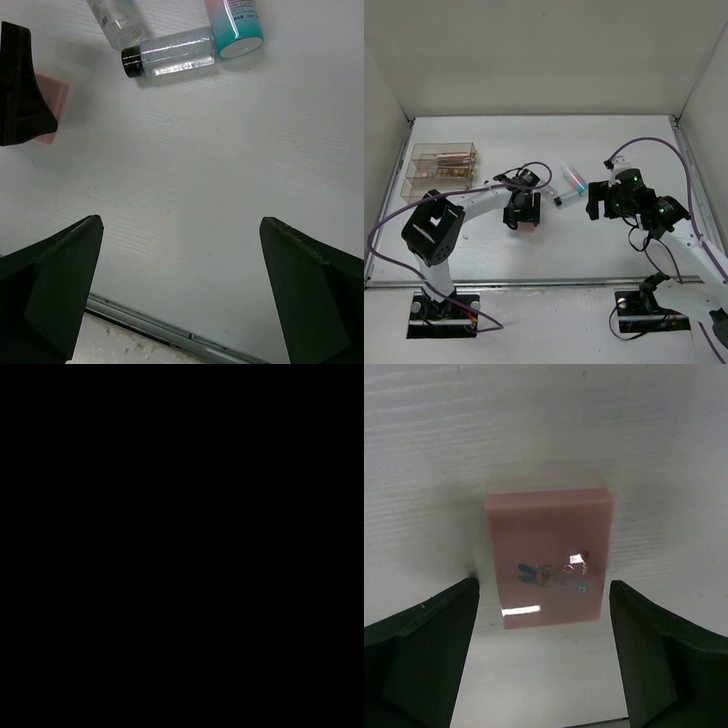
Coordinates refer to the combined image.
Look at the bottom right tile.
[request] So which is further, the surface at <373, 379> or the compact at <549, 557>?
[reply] The compact at <549, 557>
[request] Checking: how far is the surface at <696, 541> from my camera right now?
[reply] Around 14.4 cm
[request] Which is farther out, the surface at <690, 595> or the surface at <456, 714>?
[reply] The surface at <456, 714>
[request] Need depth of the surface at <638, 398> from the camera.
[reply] Around 10.3 cm
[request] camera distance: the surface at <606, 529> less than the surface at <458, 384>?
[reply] No
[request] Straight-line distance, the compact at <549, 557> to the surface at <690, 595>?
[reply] Around 9.2 cm
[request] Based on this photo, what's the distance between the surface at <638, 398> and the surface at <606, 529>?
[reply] Around 5.0 cm
